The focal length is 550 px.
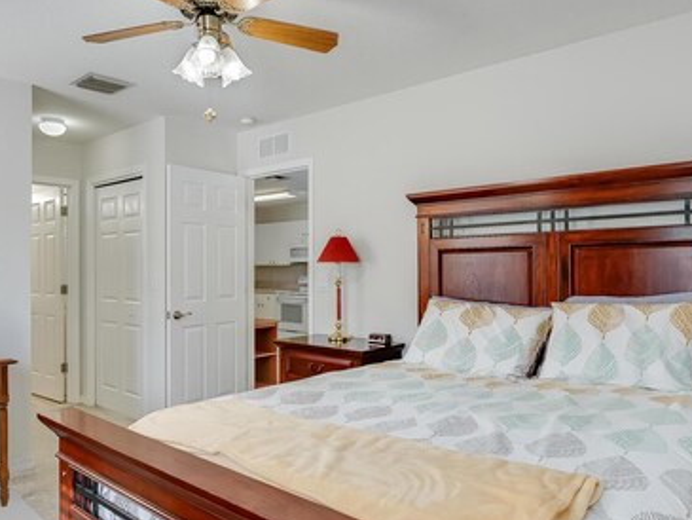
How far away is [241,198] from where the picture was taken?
4898 millimetres

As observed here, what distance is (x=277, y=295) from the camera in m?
7.84

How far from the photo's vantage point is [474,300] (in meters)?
3.33

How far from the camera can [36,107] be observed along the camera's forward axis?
13.2 ft

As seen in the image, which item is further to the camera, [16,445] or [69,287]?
[69,287]

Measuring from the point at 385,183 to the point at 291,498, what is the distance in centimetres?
300

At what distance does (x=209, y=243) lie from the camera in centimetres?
465

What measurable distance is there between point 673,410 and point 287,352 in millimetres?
2425

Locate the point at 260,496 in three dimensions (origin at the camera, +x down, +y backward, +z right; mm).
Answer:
(496, -1147, -181)

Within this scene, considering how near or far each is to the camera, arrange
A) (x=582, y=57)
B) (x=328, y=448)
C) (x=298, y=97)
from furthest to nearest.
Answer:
(x=298, y=97) > (x=582, y=57) > (x=328, y=448)

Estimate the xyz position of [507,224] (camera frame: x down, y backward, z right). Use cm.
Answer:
(-21, -331, 95)

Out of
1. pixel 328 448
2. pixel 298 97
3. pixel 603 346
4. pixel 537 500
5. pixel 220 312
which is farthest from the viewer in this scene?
pixel 220 312

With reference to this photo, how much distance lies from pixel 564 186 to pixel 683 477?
193 centimetres

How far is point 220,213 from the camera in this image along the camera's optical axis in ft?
15.5

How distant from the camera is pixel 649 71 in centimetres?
292

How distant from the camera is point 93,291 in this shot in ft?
16.6

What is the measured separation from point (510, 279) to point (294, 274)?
5.25 meters

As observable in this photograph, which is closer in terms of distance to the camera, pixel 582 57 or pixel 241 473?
pixel 241 473

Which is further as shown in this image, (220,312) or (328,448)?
(220,312)

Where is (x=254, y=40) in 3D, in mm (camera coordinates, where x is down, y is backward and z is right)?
(-1197, -3028, -504)

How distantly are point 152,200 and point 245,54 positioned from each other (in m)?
1.75

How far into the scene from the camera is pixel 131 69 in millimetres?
3375

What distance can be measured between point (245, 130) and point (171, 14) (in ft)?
7.21
